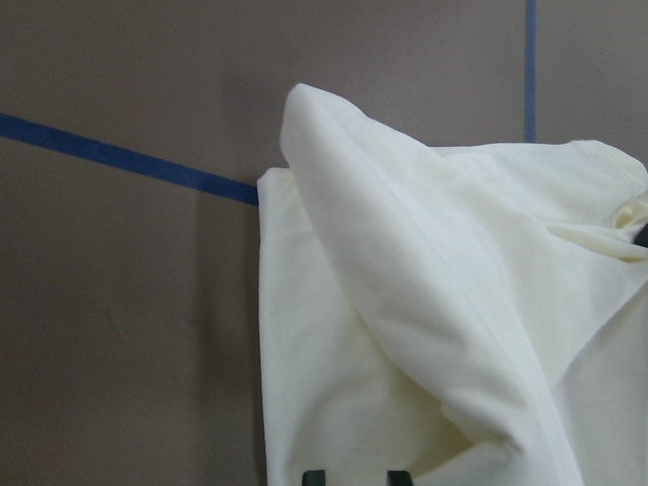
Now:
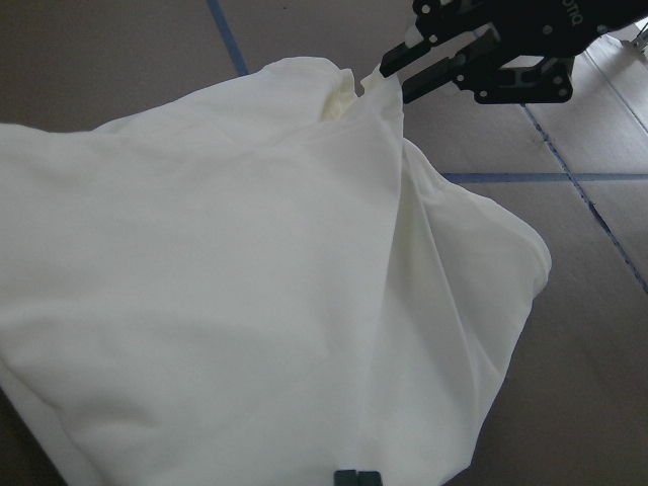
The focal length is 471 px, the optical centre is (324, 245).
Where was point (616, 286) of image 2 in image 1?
out of view
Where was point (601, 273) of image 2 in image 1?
out of view
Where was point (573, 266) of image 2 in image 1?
out of view
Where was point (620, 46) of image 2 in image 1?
out of view
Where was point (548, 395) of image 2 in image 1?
out of view
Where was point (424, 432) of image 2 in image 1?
out of view
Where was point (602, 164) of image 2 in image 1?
out of view
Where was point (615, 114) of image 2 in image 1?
out of view
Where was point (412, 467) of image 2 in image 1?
out of view
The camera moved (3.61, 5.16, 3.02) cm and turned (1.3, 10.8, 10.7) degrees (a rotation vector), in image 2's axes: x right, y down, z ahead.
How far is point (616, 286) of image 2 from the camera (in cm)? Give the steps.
Match in image 1: out of view, so can't triangulate
Depth ≈ 46.8 cm
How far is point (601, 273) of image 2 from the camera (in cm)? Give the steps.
Match in image 1: out of view, so can't triangulate
Depth ≈ 46.5 cm
